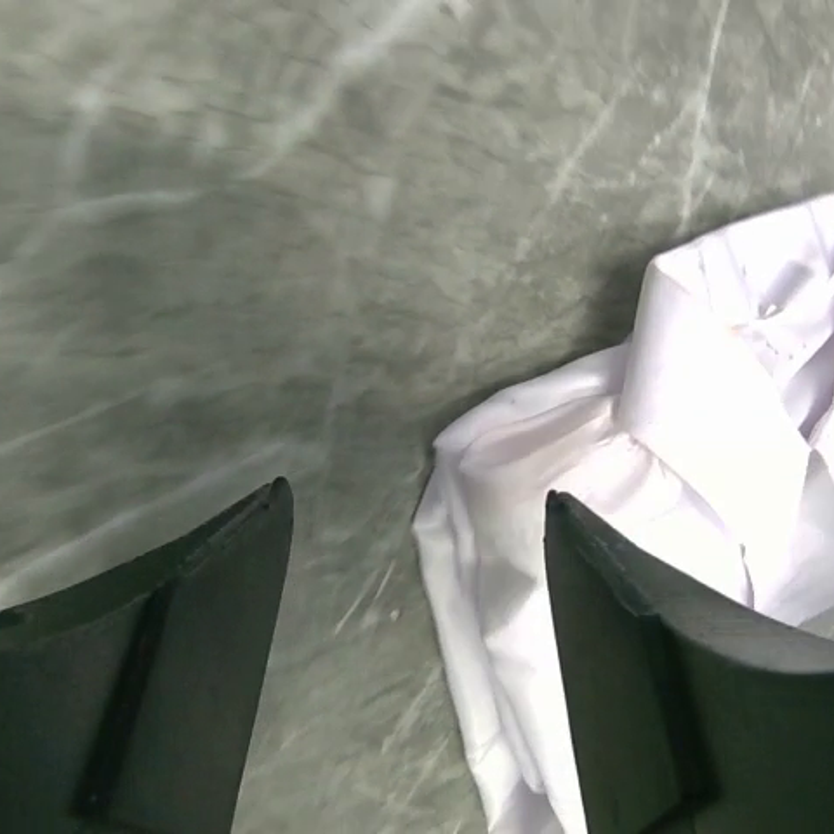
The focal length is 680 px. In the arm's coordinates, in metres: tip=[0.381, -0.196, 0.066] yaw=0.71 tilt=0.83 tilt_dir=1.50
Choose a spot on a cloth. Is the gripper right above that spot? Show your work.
Cloth: pixel (746, 438)
Going straight down, the gripper lands at: (305, 433)
Error right in the image ≈ 0.130 m
Error up in the image ≈ -0.013 m
Image right, in the arm's axes = (cos(yaw), sin(yaw)) = (cos(0.71), sin(0.71)) = (0.758, 0.652)
Image up, in the arm's axes = (-sin(yaw), cos(yaw)) = (-0.652, 0.758)
Move = error right · image right + error up · image up = 0.130 · (0.758, 0.652) + (-0.013) · (-0.652, 0.758) = (0.107, 0.075) m
New position = tip + move = (0.381, -0.196) + (0.107, 0.075) = (0.488, -0.121) m
Length of the move = √(0.107² + 0.075²) = 0.131 m
Lined up (within 0.02 m)? 0.131 ≥ 0.02, so no
